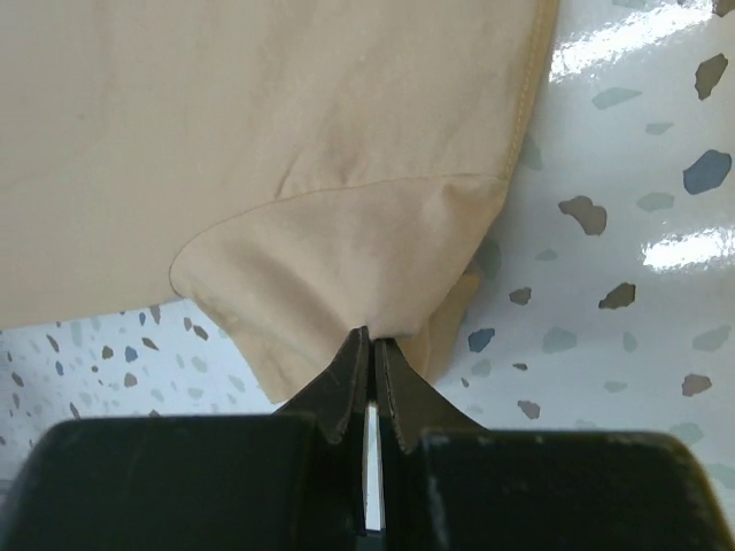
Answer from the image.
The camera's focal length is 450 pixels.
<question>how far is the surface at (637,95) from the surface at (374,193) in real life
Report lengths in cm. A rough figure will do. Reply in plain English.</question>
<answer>The 3D distance between the surface at (374,193) and the surface at (637,95) comes to 11 centimetres.</answer>
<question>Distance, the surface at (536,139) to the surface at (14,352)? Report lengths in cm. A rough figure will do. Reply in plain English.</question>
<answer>The estimated distance from the surface at (14,352) to the surface at (536,139) is 53 centimetres.</answer>
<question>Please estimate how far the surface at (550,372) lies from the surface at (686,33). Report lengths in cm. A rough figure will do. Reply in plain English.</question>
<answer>The real-world distance between the surface at (550,372) and the surface at (686,33) is approximately 14 centimetres.</answer>
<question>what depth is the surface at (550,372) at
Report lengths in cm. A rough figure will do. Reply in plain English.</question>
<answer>In this image, the depth of the surface at (550,372) is roughly 20 centimetres.</answer>
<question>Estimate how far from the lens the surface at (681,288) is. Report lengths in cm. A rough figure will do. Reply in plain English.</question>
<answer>The scene depth at the surface at (681,288) is 17 centimetres.</answer>
